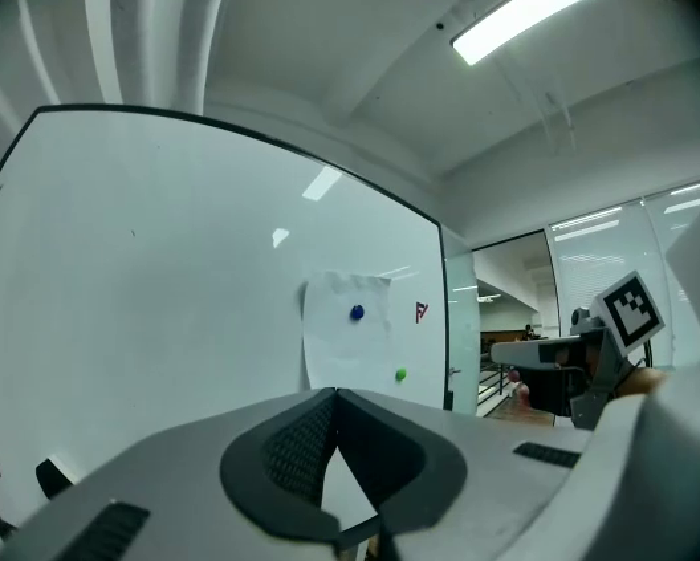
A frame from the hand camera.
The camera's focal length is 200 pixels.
Of the surface at <256, 182> and the surface at <223, 403>, the one in front from the camera's view is the surface at <223, 403>.
The distance between the lens and the surface at <399, 299> is 49.1cm.
The camera is separated from the surface at <405, 395> by 44.4cm.
The surface at <324, 120> sits 163.9cm from the camera.
The surface at <381, 296> is more remote from the camera than the surface at <192, 277> by 21.1cm.
A straight line from the surface at <381, 296> to the surface at <405, 395> would be 25.7cm long.
distance from the surface at <256, 182> to the surface at <192, 277> is roughly 20.5cm
